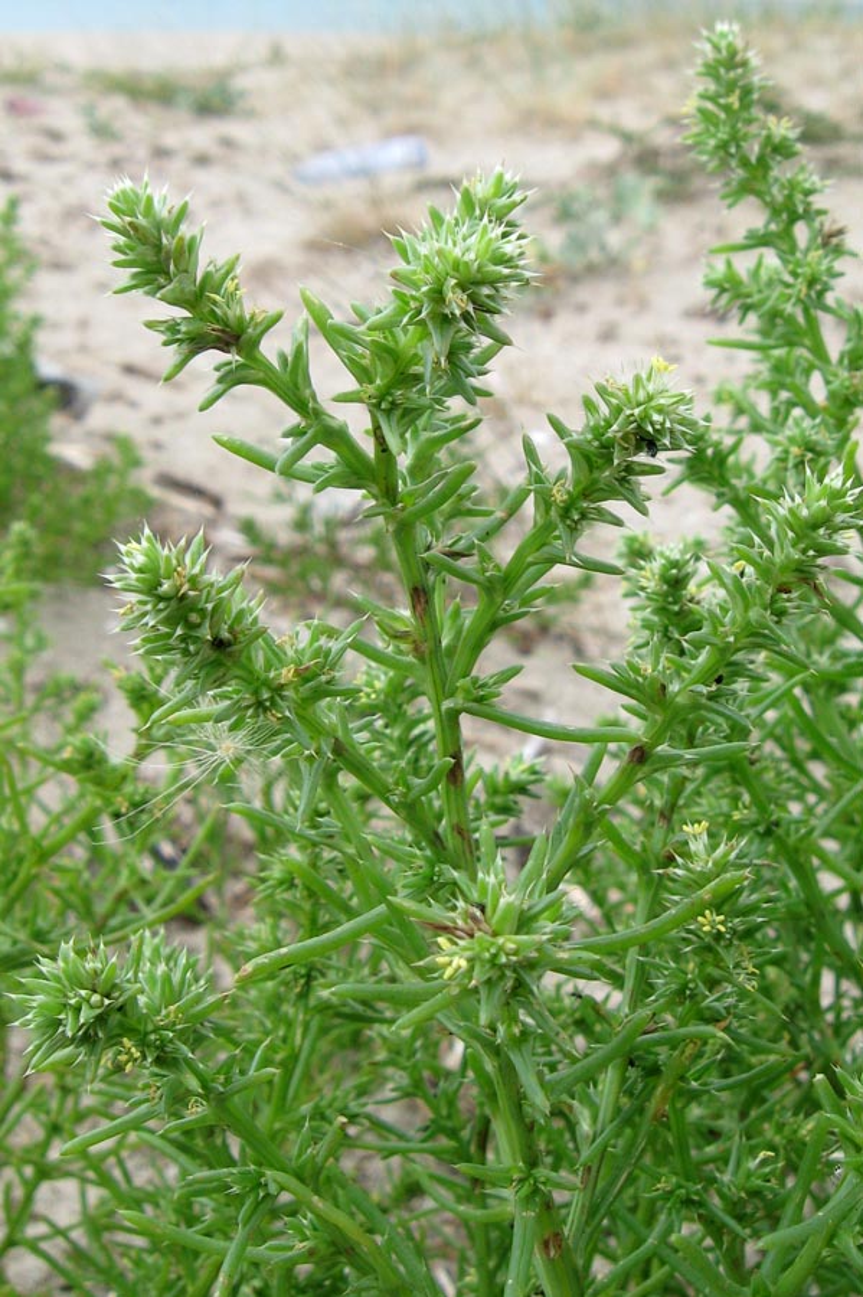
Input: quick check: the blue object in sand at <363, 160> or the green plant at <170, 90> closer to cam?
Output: The blue object in sand.
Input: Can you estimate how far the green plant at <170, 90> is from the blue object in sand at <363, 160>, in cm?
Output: 87.0 centimeters.
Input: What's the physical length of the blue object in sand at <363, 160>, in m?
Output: 0.225 meters.
